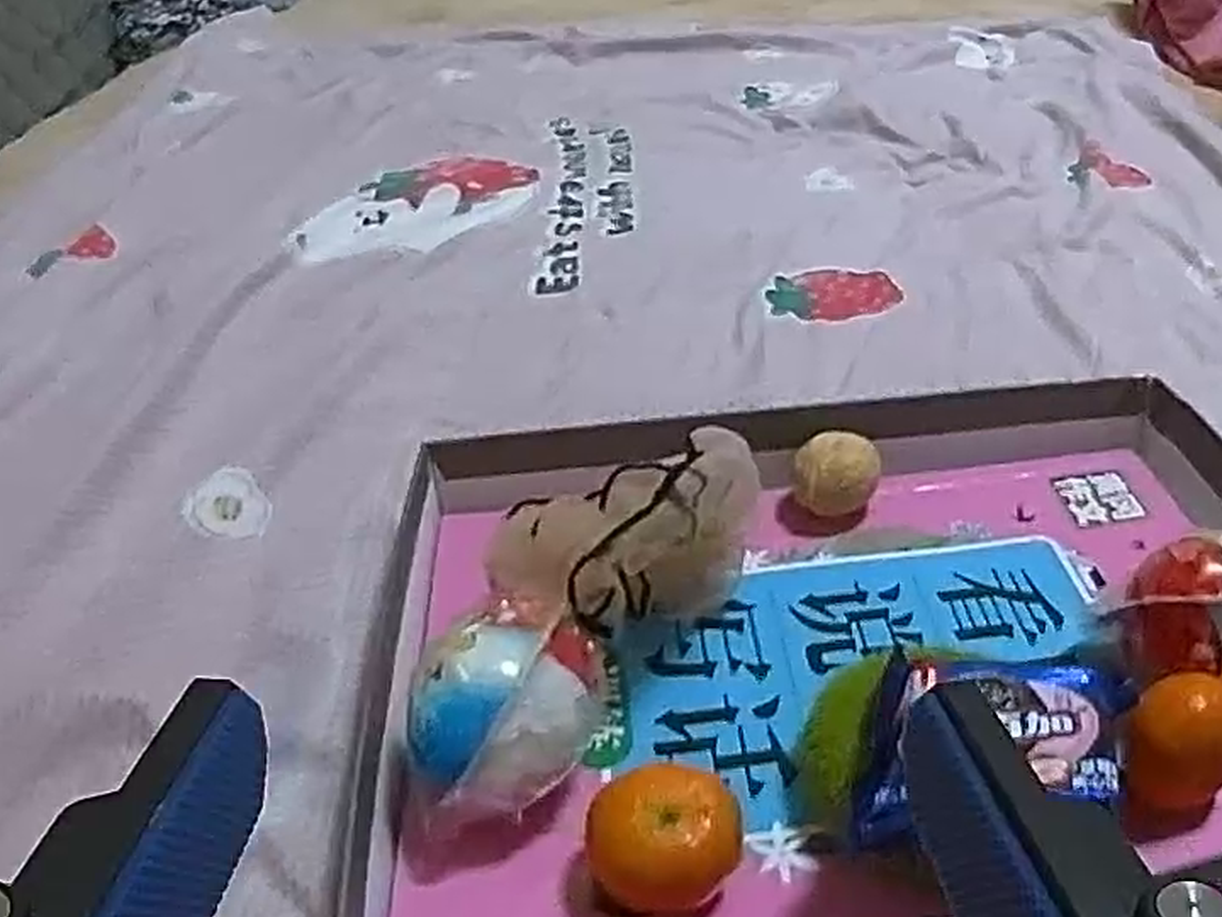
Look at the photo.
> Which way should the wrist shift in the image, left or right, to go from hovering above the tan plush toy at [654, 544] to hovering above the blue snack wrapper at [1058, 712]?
Right.
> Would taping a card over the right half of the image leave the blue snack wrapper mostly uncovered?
No.
